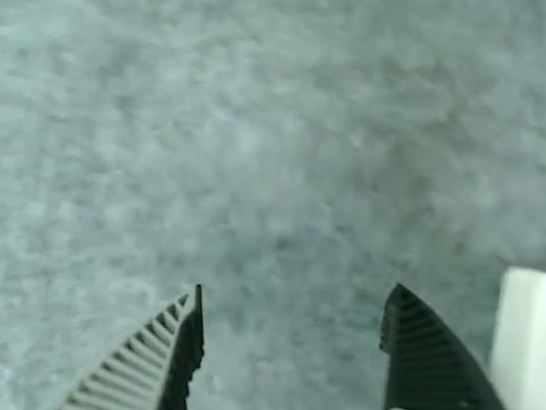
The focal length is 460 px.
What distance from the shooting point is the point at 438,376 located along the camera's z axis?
89 mm

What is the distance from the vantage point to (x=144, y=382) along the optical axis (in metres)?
0.09

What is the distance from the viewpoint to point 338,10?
11.5 cm

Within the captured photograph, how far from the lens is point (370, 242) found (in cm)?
12.5

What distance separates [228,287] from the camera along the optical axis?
0.13 metres

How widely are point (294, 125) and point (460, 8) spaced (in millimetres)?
49

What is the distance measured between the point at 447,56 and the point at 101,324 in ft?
0.38

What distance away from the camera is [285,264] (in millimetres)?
126

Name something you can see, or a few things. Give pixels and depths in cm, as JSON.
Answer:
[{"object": "white outlet socket", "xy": [540, 352], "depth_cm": 11.5}]

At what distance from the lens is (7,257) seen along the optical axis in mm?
124

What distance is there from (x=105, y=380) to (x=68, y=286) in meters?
0.05

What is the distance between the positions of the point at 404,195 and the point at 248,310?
0.169 feet

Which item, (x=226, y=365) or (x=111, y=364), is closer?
(x=111, y=364)

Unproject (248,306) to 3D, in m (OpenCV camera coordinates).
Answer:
(-0.007, 0.028, 0.127)

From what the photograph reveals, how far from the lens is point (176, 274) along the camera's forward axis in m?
0.13

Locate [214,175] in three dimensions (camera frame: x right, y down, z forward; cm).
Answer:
(-1.5, -0.8, 12.1)
